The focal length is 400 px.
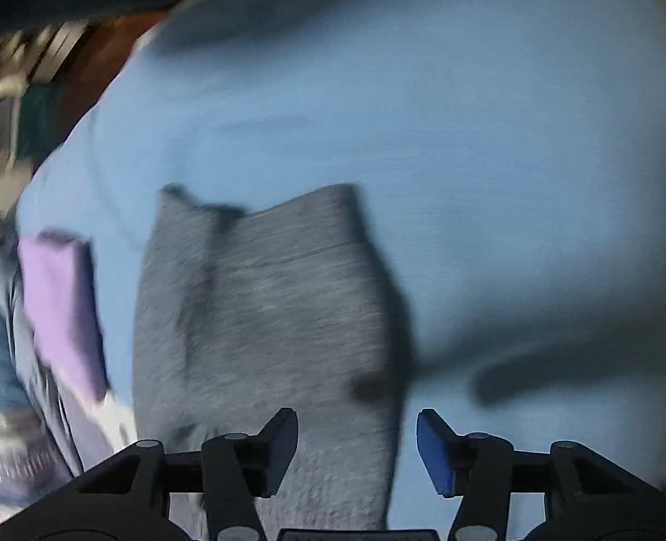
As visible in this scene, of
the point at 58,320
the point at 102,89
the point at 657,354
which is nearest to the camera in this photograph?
the point at 657,354

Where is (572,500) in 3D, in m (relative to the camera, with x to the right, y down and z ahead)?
(0.044, 0.041, 0.056)

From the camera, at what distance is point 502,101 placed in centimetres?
15.5

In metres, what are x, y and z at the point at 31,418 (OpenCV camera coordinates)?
(-0.660, 0.284, 0.642)

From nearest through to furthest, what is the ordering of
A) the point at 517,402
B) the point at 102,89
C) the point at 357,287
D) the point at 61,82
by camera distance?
the point at 517,402 → the point at 357,287 → the point at 102,89 → the point at 61,82

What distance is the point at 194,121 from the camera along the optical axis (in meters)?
0.273

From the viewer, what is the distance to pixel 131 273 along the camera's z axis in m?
0.345

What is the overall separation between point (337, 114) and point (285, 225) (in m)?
0.068

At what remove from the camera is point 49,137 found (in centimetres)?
169.9

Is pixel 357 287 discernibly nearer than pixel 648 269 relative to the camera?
No

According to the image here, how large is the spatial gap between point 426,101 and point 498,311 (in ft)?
0.335

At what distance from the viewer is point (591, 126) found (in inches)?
5.25

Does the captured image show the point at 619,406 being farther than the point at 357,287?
No

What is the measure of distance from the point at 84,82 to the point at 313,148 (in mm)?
1953

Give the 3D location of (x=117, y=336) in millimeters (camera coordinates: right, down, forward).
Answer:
(-229, 62, 379)

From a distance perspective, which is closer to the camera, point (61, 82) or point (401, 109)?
point (401, 109)

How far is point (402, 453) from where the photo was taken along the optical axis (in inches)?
7.72

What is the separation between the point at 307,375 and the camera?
21.4cm

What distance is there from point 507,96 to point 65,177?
1.868ft

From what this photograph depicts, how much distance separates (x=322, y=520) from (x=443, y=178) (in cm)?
21.5

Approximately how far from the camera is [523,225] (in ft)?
0.507

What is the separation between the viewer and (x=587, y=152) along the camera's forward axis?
136 mm

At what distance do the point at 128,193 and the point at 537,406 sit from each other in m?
0.367
